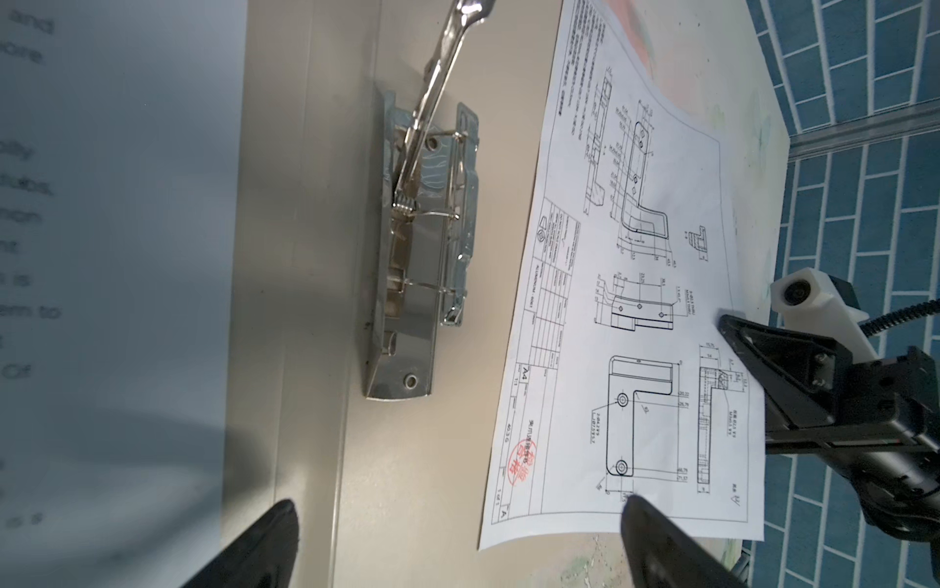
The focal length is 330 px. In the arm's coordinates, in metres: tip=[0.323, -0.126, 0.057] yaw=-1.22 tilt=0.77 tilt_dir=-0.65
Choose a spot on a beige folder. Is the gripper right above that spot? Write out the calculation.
Beige folder: pixel (305, 315)
Where the gripper would land: (382, 450)
Offset right in the image ≈ -0.026 m
Offset up in the image ≈ 0.051 m
Image right, in the arm's axes = (cos(yaw), sin(yaw)) = (cos(-1.22), sin(-1.22)) = (0.344, -0.939)
Image up, in the arm's axes = (-sin(yaw), cos(yaw)) = (0.939, 0.344)
Move = offset right · image right + offset up · image up = -0.026 · (0.344, -0.939) + 0.051 · (0.939, 0.344) = (0.039, 0.042) m
Target = tip + move = (0.323, -0.126) + (0.039, 0.042) = (0.362, -0.084) m
Length of the move = √(0.039² + 0.042²) = 0.057 m
Lined up (within 0.02 m)? 0.057 ≥ 0.02, so no
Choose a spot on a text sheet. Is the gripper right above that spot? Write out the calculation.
Text sheet: pixel (111, 255)
Where the gripper would land: (382, 450)
Offset right in the image ≈ -0.069 m
Offset up in the image ≈ 0.067 m
Image right, in the arm's axes = (cos(yaw), sin(yaw)) = (cos(-1.22), sin(-1.22)) = (0.344, -0.939)
Image up, in the arm's axes = (-sin(yaw), cos(yaw)) = (0.939, 0.344)
Move = offset right · image right + offset up · image up = -0.069 · (0.344, -0.939) + 0.067 · (0.939, 0.344) = (0.039, 0.088) m
Target = tip + move = (0.323, -0.126) + (0.039, 0.088) = (0.362, -0.038) m
Length of the move = √(0.039² + 0.088²) = 0.096 m
Lined up (within 0.02 m)? 0.096 ≥ 0.02, so no
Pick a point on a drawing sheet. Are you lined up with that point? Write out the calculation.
Drawing sheet: pixel (635, 305)
Where the gripper would land: (382, 450)
Offset right in the image ≈ 0.193 m
Offset up in the image ≈ 0.048 m
Image right, in the arm's axes = (cos(yaw), sin(yaw)) = (cos(-1.22), sin(-1.22)) = (0.344, -0.939)
Image up, in the arm's axes = (-sin(yaw), cos(yaw)) = (0.939, 0.344)
Move = offset right · image right + offset up · image up = 0.193 · (0.344, -0.939) + 0.048 · (0.939, 0.344) = (0.111, -0.165) m
Target = tip + move = (0.323, -0.126) + (0.111, -0.165) = (0.434, -0.291) m
Length of the move = √(0.111² + (-0.165)²) = 0.199 m
Lined up (within 0.02 m)? 0.199 ≥ 0.02, so no
